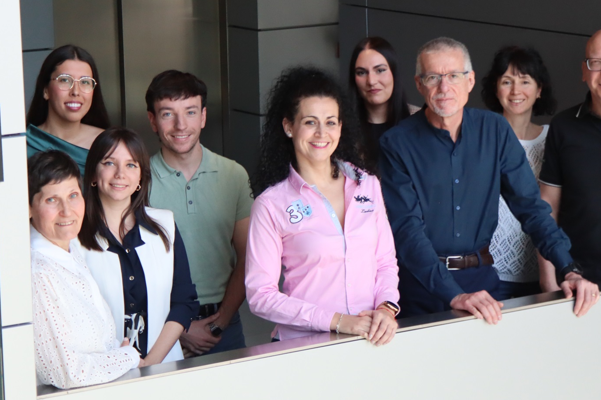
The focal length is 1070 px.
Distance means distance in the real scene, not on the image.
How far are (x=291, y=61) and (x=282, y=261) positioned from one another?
18.4 feet

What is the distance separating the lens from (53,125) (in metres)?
4.43

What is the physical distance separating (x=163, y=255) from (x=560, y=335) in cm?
152

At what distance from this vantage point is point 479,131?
4163mm

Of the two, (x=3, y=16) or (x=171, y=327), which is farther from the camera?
(x=171, y=327)

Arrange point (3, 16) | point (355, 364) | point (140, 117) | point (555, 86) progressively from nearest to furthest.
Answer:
point (3, 16)
point (355, 364)
point (555, 86)
point (140, 117)

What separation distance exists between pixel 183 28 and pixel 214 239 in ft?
16.8

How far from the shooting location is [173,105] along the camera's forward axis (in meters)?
4.31

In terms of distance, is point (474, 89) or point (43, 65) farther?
point (474, 89)

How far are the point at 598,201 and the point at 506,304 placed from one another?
783mm

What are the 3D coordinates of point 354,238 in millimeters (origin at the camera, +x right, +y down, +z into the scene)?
(190, 135, 3794)

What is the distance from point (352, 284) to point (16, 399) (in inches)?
48.1

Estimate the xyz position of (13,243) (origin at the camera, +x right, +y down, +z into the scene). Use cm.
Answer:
(-83, 13, 313)

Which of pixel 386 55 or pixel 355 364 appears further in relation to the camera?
pixel 386 55

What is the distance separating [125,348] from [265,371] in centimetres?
45

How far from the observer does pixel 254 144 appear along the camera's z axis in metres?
9.32

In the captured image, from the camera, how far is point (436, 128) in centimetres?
414

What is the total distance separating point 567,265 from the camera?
408 cm

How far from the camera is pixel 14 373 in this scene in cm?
316

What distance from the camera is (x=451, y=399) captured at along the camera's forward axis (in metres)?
3.83

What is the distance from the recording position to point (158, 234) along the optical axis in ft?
12.8

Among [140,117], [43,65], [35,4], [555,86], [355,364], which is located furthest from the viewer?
[140,117]

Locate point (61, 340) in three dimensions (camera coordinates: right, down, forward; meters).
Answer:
(-0.71, 0.42, 3.24)
